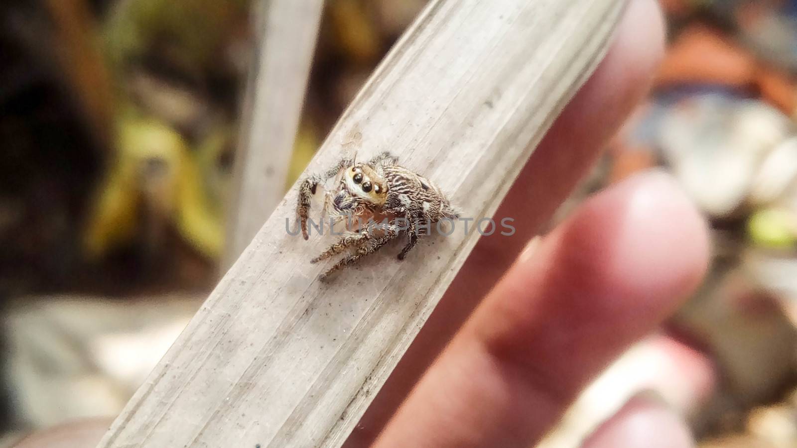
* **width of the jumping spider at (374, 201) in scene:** 1.1 cm.
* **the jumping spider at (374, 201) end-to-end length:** 1.8 cm.
